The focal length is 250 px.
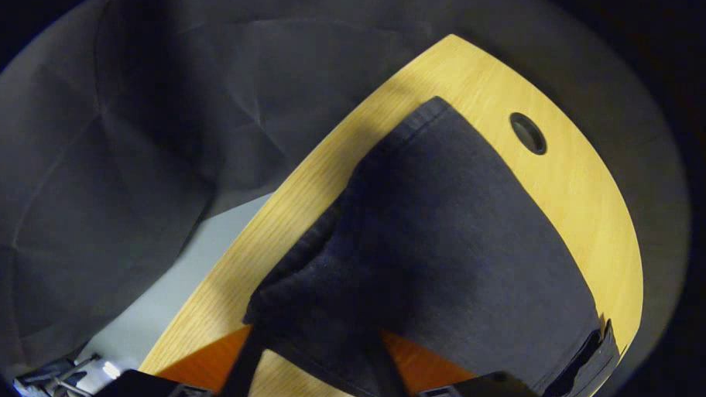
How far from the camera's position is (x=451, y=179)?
20.0 cm

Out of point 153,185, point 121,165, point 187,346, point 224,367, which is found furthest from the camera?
point 153,185

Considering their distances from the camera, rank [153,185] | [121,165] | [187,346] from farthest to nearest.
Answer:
[153,185], [121,165], [187,346]

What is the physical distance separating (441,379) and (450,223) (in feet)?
0.46

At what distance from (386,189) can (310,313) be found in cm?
11.4

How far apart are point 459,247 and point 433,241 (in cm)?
2.5

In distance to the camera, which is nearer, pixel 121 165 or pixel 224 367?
pixel 224 367

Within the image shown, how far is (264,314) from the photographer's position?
130mm

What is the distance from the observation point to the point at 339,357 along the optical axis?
126 mm

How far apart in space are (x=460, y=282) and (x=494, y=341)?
85mm

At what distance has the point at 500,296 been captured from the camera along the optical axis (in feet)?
0.59

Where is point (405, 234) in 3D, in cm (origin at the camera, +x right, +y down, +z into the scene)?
(3.9, 3.0, 17.9)

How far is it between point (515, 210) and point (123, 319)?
37.55 inches

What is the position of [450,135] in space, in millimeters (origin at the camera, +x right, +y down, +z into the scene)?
(92, -69, 213)

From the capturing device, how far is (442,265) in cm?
17.6

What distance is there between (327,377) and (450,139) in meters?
0.24

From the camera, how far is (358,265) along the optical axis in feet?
0.54

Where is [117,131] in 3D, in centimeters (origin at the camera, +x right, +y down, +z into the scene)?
(-29.0, -11.6, 19.7)

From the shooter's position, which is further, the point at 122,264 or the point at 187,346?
the point at 122,264

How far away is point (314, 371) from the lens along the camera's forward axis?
12.0 centimetres

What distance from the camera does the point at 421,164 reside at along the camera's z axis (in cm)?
19.8

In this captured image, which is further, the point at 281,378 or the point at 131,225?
the point at 131,225

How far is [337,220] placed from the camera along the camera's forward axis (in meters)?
0.17
